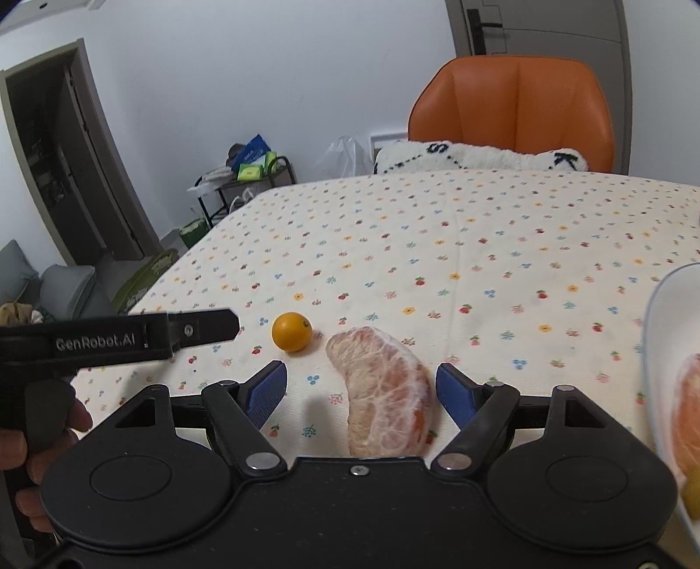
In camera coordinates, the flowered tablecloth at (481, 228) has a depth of 10.7 inches.
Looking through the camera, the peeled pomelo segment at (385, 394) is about 5.7 inches away.
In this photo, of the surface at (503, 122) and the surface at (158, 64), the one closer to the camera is the surface at (503, 122).
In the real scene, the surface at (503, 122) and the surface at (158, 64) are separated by 86.2 inches, point to point.
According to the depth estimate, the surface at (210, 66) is 57.3 inches from the camera.
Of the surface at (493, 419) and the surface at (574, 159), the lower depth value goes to the surface at (493, 419).
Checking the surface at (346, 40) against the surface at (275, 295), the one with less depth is the surface at (275, 295).
